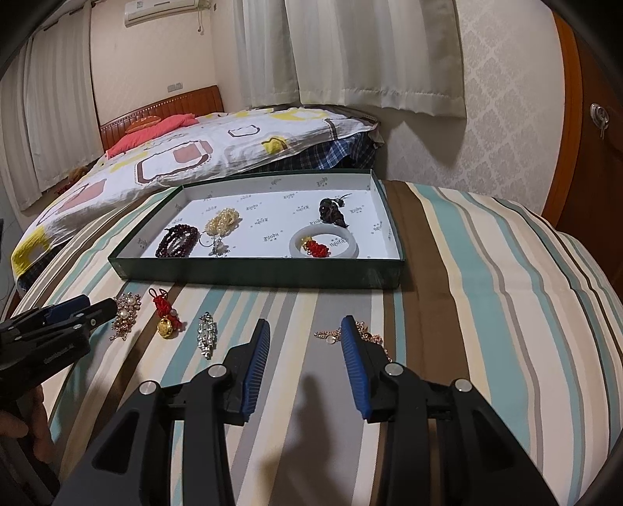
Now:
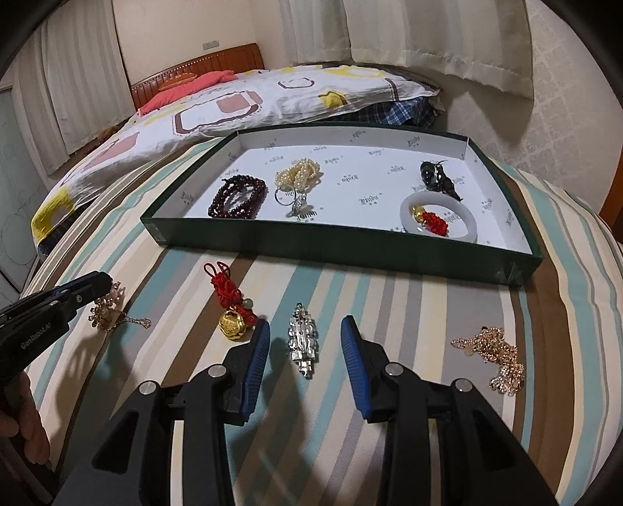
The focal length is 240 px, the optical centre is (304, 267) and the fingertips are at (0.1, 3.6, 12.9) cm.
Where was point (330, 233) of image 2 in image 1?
[235, 264]
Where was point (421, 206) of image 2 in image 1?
[311, 236]
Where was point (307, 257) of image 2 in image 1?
[218, 282]
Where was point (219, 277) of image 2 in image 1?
[158, 297]
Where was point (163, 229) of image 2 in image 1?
[124, 266]
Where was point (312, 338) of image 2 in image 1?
[212, 333]
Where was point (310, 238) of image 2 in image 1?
[221, 268]
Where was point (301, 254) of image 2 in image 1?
[214, 280]
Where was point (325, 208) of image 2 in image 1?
[237, 246]
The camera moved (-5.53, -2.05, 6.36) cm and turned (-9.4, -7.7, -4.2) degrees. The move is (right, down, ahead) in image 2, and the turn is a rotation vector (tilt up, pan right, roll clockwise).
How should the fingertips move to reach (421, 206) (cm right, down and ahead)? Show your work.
Same point in image 1: (311, 236)
Lens distortion: too large to triangulate
Estimated depth ≈ 18.8 cm
Right of the camera ≈ 10.3 cm
Down from the camera ≈ -5.4 cm
From the fingertips = (right, down, depth) − fingertips = (10.3, -5.4, 18.8) − (0.1, 3.6, 12.9) = (10.2, -9.0, 5.9) cm
Between the fingers? no
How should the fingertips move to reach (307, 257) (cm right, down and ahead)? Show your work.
Same point in image 1: (218, 282)
Lens distortion: too large to triangulate
Estimated depth ≈ 16.3 cm
Right of the camera = (x − centre x) × depth / focal length = (307 − 304) × 16.3 / 240 = 0.2 cm
Down from the camera = (y − centre y) × depth / focal length = (257 − 267) × 16.3 / 240 = -0.7 cm
From the fingertips = (right, down, depth) − fingertips = (0.2, -0.7, 16.3) − (0.1, 3.6, 12.9) = (0.1, -4.3, 3.4) cm
Between the fingers? no
